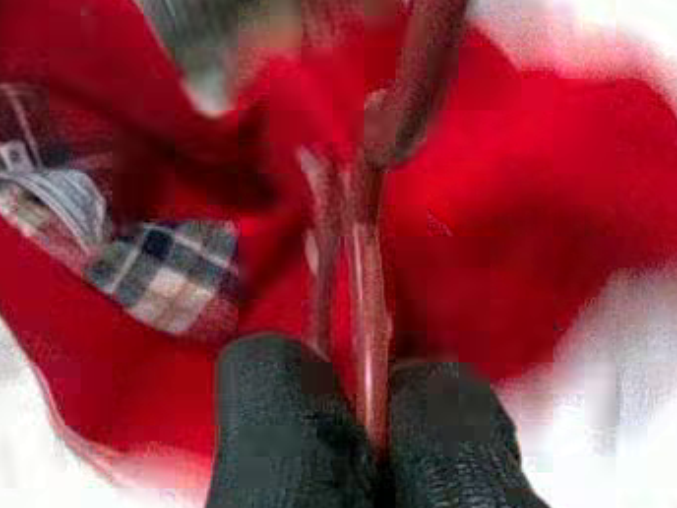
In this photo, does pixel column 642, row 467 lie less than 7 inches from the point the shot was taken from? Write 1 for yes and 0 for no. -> 0
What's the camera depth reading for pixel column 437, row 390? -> Looks like 3.2 inches.
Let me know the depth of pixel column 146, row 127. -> The camera is 12.3 inches from pixel column 146, row 127.
